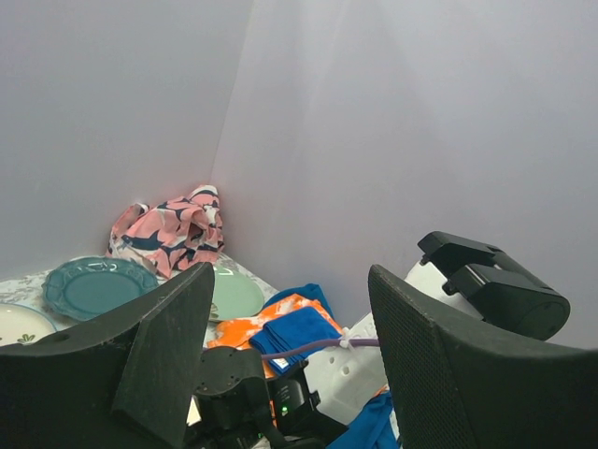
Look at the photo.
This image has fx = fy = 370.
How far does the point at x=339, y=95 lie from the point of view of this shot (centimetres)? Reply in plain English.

Looking through the camera, the point at x=339, y=95 is about 78.9 cm away.

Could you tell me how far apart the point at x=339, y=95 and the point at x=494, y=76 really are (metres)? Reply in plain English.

Straight-line distance, the point at x=339, y=95 to the point at x=494, y=76: 0.297 m.

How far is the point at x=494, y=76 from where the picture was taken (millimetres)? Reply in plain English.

The estimated depth of the point at x=494, y=76 from the camera is 628 mm.

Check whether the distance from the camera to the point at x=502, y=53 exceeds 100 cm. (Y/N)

N

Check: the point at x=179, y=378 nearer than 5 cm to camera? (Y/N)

N

